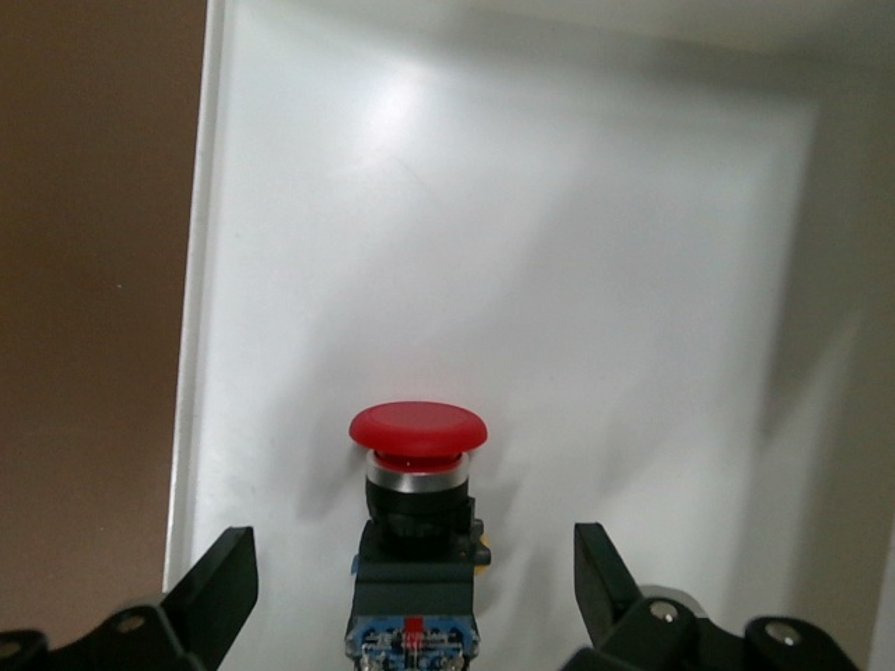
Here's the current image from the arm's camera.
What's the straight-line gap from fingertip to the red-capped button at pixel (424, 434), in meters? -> about 0.040 m
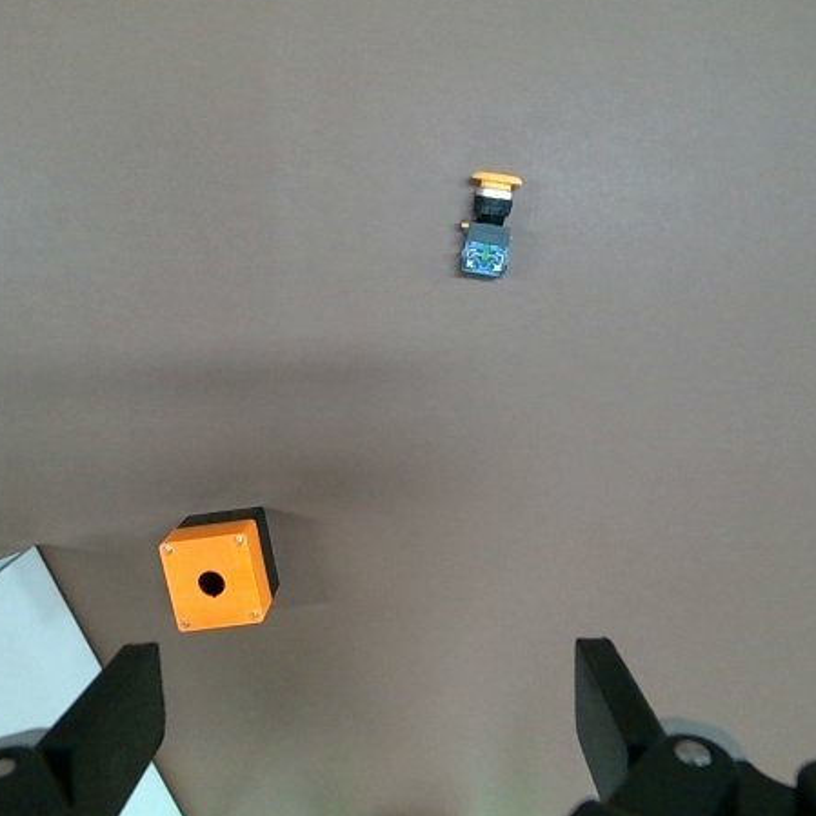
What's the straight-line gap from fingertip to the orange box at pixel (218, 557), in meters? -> about 0.424 m
